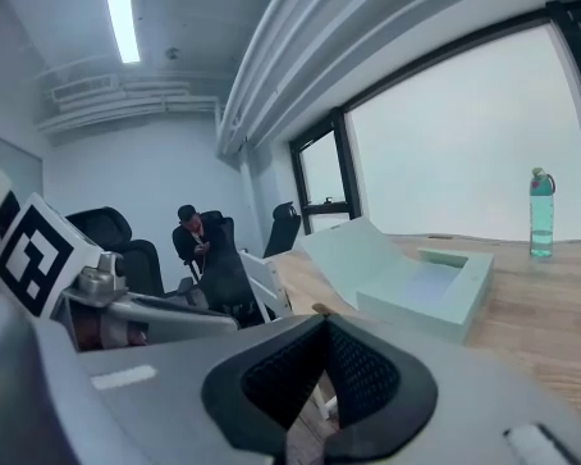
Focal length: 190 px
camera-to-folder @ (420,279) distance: 17.3 in
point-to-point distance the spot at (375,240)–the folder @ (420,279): 9.1 in
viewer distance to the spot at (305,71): 47.2 in
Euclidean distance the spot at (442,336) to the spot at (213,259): 75.2 in
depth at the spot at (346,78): 39.5 in
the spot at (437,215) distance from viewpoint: 39.3 in
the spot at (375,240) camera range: 25.2 in
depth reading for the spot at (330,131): 65.3 in
